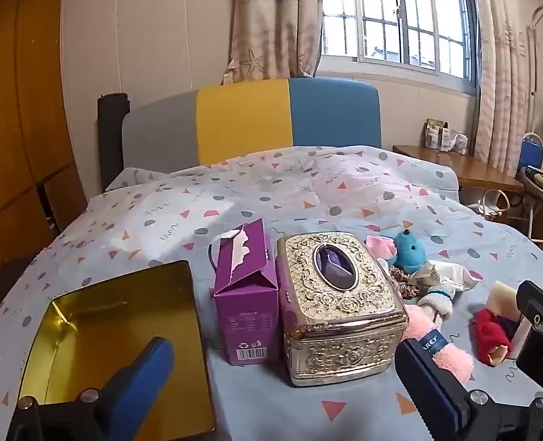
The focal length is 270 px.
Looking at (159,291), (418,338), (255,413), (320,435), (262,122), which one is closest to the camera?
(320,435)

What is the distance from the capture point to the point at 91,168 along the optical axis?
1305mm

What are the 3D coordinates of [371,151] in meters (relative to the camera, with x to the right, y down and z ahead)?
(0.350, -0.255, 0.883)

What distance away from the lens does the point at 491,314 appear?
282mm

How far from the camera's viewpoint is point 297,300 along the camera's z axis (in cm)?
25.2

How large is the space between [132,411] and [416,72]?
171.7 centimetres

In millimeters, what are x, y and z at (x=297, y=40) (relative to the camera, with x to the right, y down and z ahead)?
(104, -812, 988)

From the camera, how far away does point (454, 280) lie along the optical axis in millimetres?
342

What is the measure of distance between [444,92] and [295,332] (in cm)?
163.9

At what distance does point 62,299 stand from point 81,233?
26.7cm

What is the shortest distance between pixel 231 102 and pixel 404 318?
3.278 feet

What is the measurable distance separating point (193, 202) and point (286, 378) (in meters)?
0.50

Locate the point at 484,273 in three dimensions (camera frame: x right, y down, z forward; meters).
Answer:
(0.454, 0.095, 0.427)

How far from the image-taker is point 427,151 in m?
1.25

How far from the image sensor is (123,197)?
2.250 feet

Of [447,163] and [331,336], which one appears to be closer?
[331,336]

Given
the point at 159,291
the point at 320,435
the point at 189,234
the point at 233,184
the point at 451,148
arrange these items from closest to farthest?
1. the point at 320,435
2. the point at 159,291
3. the point at 189,234
4. the point at 233,184
5. the point at 451,148

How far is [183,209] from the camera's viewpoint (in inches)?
24.56

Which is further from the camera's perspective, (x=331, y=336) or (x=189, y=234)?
(x=189, y=234)

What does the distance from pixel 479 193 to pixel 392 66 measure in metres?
0.82

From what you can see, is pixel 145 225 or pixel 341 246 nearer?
pixel 341 246

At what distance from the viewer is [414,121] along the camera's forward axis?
50.68 inches

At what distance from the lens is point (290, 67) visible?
42.39 inches
